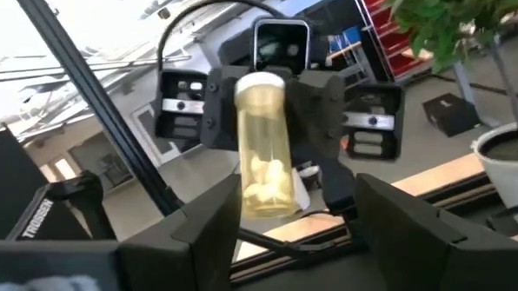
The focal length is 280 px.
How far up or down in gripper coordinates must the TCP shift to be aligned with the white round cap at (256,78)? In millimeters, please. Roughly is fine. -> 34 mm up
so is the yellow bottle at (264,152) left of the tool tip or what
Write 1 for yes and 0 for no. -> 1
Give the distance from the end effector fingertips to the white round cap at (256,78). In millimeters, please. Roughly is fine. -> Approximately 55 mm
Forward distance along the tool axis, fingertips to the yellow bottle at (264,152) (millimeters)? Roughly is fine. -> Approximately 15 mm
